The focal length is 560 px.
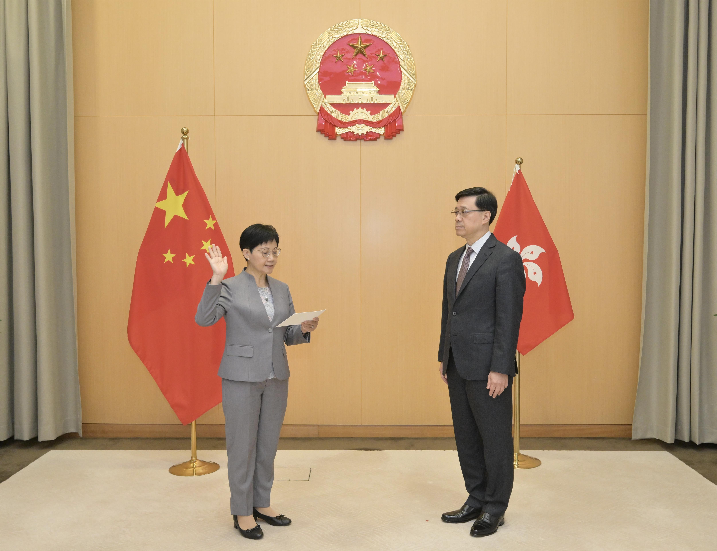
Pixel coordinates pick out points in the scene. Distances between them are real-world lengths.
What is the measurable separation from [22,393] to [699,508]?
14.0ft

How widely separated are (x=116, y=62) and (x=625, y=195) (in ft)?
12.6

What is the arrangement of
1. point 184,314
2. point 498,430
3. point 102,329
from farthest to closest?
point 102,329 → point 184,314 → point 498,430

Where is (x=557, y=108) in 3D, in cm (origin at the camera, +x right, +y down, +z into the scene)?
(145, -122, 406)

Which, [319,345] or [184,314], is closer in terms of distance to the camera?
[184,314]

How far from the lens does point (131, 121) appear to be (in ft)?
13.3

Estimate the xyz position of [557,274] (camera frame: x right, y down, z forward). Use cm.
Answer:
(129, 0, 362)

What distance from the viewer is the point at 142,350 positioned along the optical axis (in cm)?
351

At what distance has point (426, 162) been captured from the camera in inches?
161

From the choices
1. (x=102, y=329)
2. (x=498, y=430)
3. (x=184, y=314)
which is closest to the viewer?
(x=498, y=430)

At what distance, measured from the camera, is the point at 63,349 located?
403 cm

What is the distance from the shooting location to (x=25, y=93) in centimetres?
389

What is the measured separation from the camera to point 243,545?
2.51 meters

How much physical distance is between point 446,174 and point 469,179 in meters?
0.18

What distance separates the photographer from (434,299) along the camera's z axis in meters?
4.11

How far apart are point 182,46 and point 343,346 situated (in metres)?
2.49

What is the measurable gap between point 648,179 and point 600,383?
1525mm

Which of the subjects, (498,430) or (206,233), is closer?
(498,430)

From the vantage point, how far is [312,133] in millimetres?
4074

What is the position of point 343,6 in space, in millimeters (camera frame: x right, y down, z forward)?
(-111, -1956, 4035)

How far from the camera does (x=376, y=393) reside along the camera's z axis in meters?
4.14

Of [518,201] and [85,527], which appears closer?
[85,527]

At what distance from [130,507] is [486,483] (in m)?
1.85
